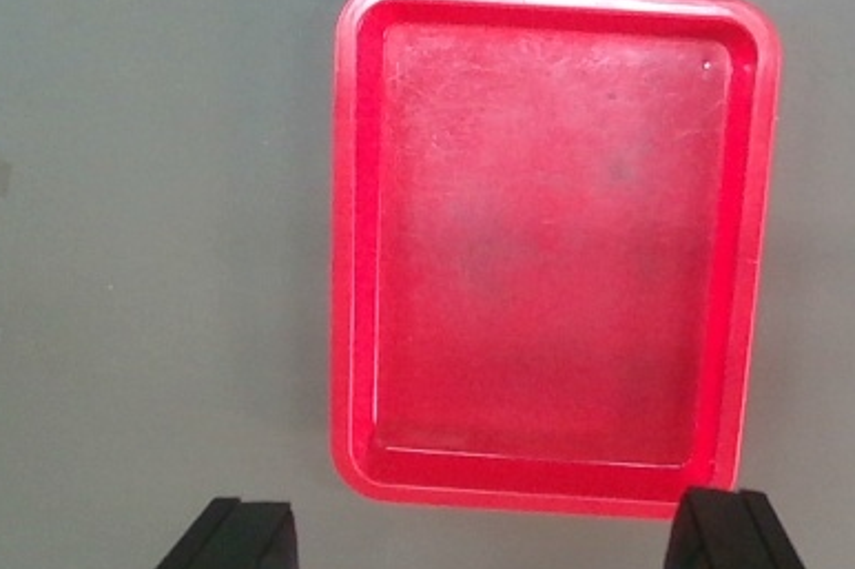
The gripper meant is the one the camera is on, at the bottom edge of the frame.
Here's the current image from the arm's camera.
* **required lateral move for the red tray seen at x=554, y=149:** right
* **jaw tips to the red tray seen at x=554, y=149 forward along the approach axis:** 392 mm
